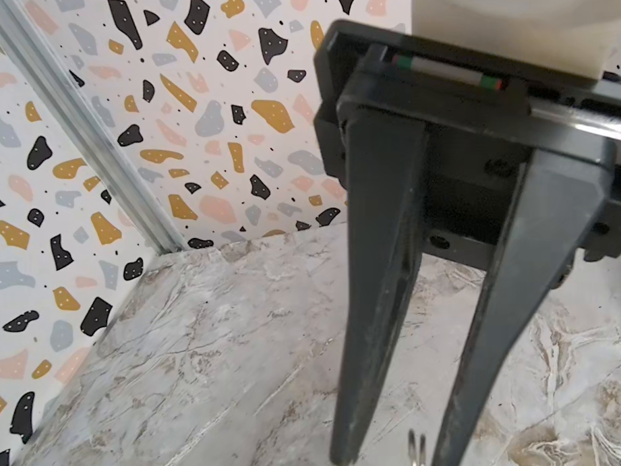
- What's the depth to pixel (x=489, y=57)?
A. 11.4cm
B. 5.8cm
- A. 11.4cm
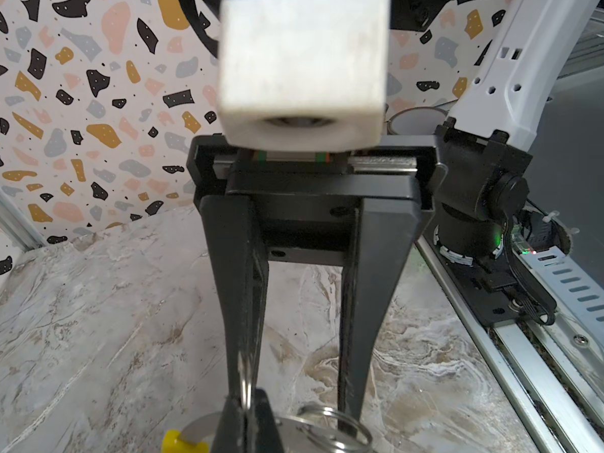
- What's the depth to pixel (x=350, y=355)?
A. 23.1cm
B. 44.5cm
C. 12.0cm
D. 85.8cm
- C. 12.0cm
